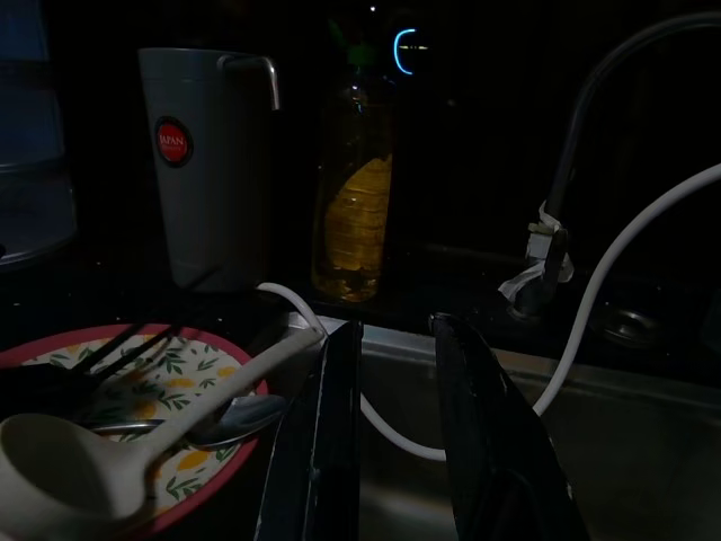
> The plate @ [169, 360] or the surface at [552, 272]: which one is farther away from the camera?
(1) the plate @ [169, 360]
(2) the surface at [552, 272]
2
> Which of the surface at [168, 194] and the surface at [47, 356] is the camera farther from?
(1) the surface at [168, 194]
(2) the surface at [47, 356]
1
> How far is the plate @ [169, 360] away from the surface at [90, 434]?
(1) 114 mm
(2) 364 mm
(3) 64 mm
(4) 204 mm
1
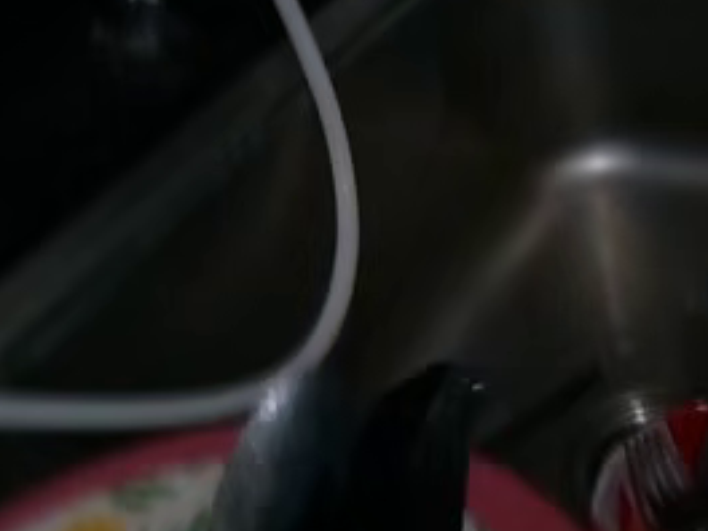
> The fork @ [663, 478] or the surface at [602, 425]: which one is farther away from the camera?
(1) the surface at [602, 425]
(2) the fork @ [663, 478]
1
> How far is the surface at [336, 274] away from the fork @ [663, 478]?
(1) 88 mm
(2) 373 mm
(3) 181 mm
3
